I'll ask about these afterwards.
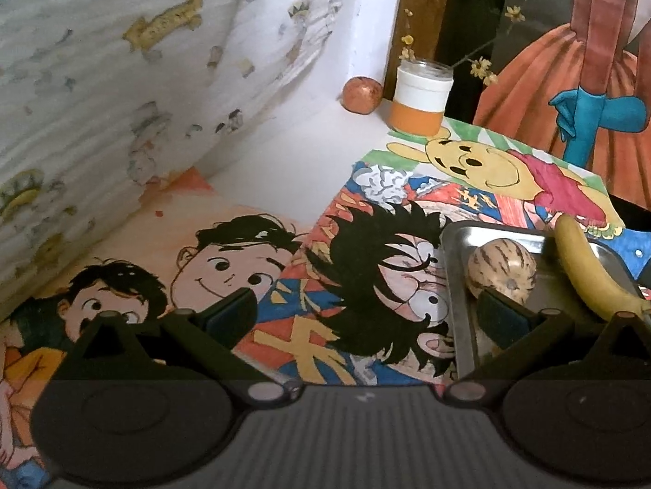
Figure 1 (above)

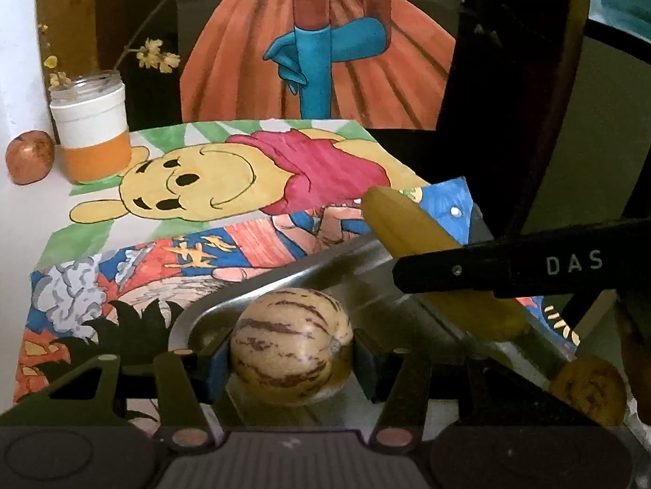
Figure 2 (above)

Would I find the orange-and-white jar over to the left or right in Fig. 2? Left.
